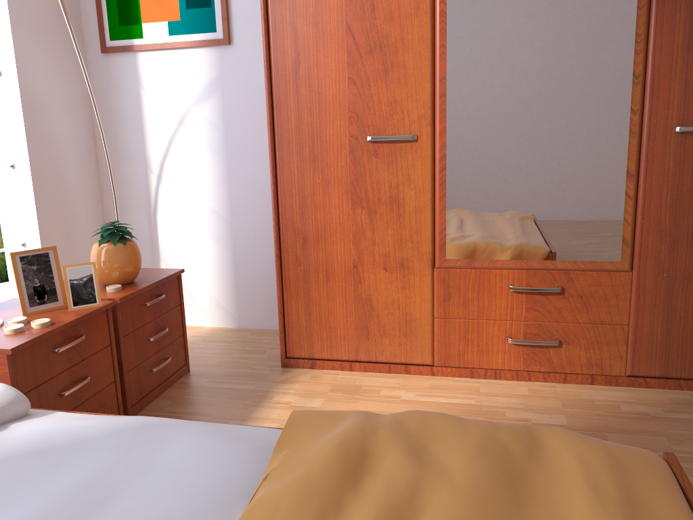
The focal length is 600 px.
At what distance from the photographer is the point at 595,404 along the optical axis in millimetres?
2036

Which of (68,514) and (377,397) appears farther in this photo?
(377,397)

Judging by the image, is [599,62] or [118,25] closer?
[599,62]

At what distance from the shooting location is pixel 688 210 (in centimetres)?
200

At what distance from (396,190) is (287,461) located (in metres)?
1.29

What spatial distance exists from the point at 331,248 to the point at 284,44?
77 centimetres

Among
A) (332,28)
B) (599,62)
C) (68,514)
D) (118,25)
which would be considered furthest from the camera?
(118,25)

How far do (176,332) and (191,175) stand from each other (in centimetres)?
87

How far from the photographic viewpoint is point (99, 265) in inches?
81.1

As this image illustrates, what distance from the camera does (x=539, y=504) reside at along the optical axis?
0.98 metres

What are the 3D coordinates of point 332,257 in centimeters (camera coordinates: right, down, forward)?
(-5, -1, 230)

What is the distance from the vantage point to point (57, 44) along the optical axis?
2660 mm

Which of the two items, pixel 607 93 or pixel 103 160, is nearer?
pixel 607 93

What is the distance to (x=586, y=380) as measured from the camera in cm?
219

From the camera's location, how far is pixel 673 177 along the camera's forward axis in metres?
1.99

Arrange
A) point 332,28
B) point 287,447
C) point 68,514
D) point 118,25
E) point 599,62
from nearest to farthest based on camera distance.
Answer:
point 68,514 → point 287,447 → point 599,62 → point 332,28 → point 118,25

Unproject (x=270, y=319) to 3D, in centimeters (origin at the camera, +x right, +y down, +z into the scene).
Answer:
(-37, 29, 293)

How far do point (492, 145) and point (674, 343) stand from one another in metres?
0.94

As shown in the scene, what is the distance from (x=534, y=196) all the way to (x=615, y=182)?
10.3 inches

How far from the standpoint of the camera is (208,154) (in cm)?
282

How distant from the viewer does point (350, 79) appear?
2.15m

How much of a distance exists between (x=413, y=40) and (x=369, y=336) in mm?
1096

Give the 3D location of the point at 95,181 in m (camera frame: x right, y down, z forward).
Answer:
(-1.23, -0.38, 2.94)
